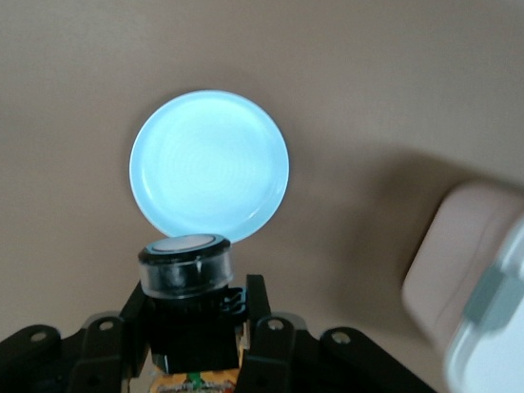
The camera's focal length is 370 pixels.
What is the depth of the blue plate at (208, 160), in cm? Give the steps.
Real size: about 18.8 cm
Edge pixels: (130, 158), (288, 170)
Size in the image = sqrt((288 - 130)^2 + (170 - 158)^2) = 158 px
Depth = focal length * real size / size in the image = 370 * 18.8 / 158 = 44.0 cm
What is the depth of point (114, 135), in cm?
43.2
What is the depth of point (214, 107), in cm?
42.7
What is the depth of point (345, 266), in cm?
49.5
